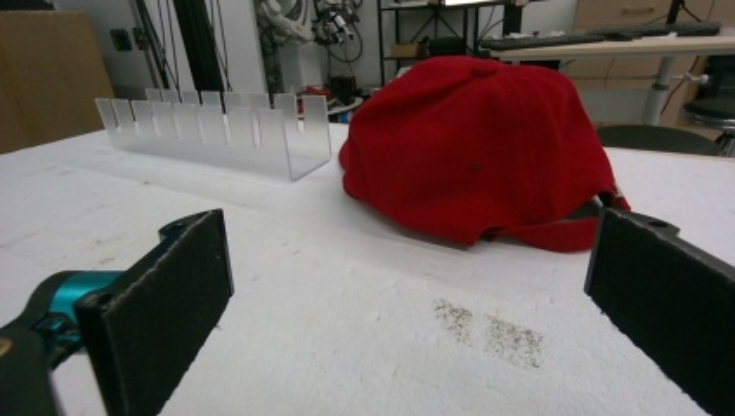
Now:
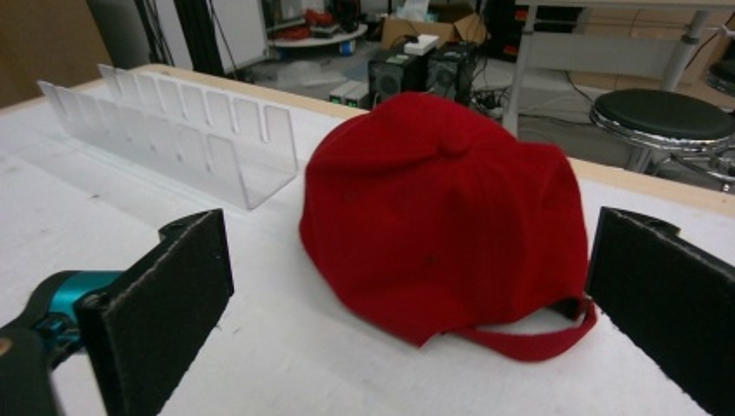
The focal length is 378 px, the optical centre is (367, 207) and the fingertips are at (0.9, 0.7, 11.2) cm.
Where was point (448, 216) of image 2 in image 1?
[487, 121]
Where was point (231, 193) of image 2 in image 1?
[274, 168]
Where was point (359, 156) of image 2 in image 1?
[402, 93]
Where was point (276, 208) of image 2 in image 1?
[315, 180]
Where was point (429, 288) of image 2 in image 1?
[474, 196]
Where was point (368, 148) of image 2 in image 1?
[409, 86]
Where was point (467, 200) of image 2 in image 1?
[502, 106]
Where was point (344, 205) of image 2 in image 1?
[390, 134]
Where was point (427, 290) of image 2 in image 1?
[472, 197]
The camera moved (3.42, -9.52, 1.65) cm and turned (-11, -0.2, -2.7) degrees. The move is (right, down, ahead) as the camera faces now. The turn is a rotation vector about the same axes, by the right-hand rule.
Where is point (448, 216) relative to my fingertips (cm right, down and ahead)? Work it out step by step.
Match in image 1: (487, 121)
Lens distortion: small
With the camera's turn undone = (487, 121) rotated by (11, 0.2, 2.7) degrees = (502, 46)
Parallax in y = 46 - 216 = -170 px
Pixels from centre = 46 - 207 = -161 px
Depth = (focal length · move down - pixels from centre · move ahead) / parallax = (378 · (-9.52) - (-161) · 1.65) / (-170) = (-3598.56 - (-265.65)) / (-170) = -3332.91 / (-170) = 19.6 cm
Right of the camera = (x - centre x) · depth / focal length = (448 - 367) · 19.6 / 378 = 4.2 cm
Down from the camera = (y - centre y) · depth / focal length = (216 - 207) · 19.6 / 378 = 0.5 cm
Offset = (right, down, depth) - fingertips = (4.2, 0.5, 19.6) - (0.9, 0.7, 11.2) = (3.3, -0.2, 8.4) cm
Would closing now pinch that exact spot? no
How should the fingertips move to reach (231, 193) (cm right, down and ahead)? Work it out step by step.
Match in image 1: (274, 168)
Lens distortion: small
With the camera's turn undone = (274, 168) rotated by (11, 0.2, 2.7) degrees = (275, 88)
Parallax in y = 88 - 193 = -105 px
Pixels from centre = 88 - 207 = -119 px
Depth = (focal length · move down - pixels from centre · move ahead) / parallax = (378 · (-9.52) - (-119) · 1.65) / (-105) = (-3598.56 - (-196.35)) / (-105) = -3402.21 / (-105) = 32.4 cm
Right of the camera = (x - centre x) · depth / focal length = (231 - 367) · 32.4 / 378 = -11.7 cm
Down from the camera = (y - centre y) · depth / focal length = (193 - 207) · 32.4 / 378 = -1.2 cm
Offset = (right, down, depth) - fingertips = (-11.7, -1.2, 32.4) - (0.9, 0.7, 11.2) = (-12.6, -1.9, 21.2) cm
Would closing now pinch that exact spot? no
